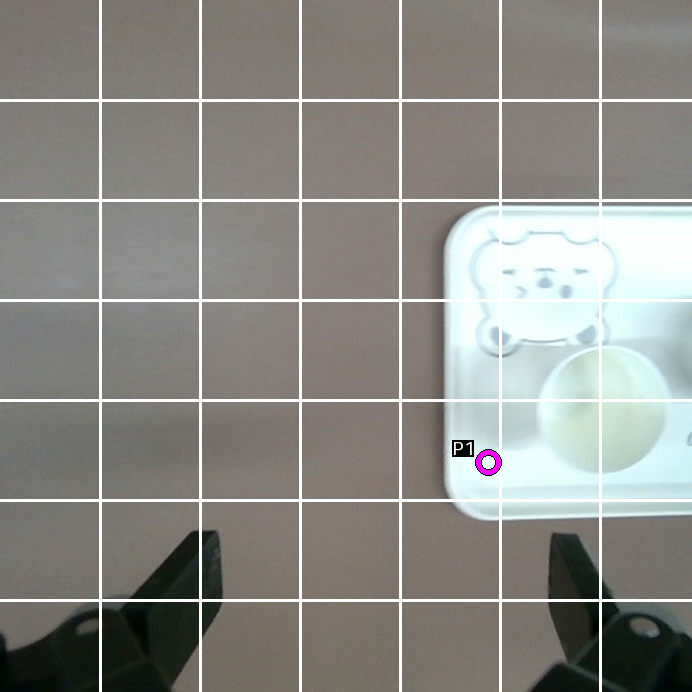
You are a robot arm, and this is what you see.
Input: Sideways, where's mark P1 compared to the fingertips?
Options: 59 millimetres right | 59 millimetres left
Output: 59 millimetres right
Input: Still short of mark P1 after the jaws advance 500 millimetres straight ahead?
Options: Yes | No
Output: No
